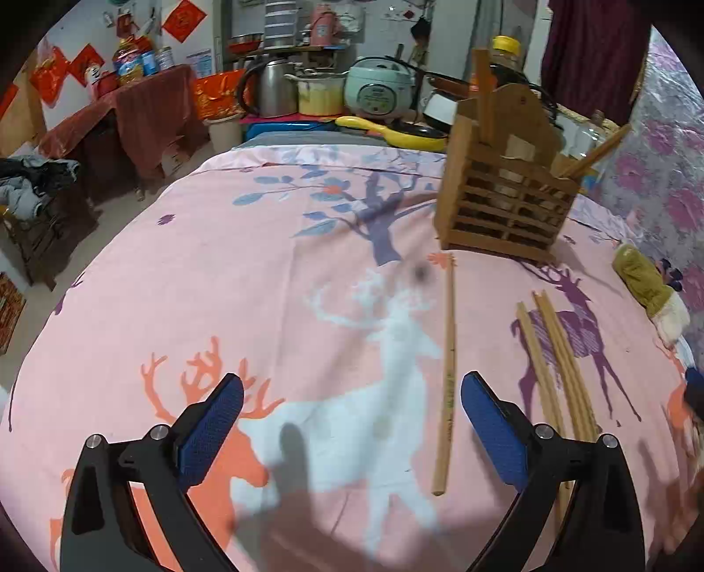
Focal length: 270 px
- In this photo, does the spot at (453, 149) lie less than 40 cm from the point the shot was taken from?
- Yep
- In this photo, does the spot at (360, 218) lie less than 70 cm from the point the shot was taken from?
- Yep
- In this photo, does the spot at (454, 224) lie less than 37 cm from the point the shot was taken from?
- Yep
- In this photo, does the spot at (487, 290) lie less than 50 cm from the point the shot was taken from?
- Yep
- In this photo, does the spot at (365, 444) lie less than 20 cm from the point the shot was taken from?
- Yep
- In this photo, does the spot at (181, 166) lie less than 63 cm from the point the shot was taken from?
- Nope
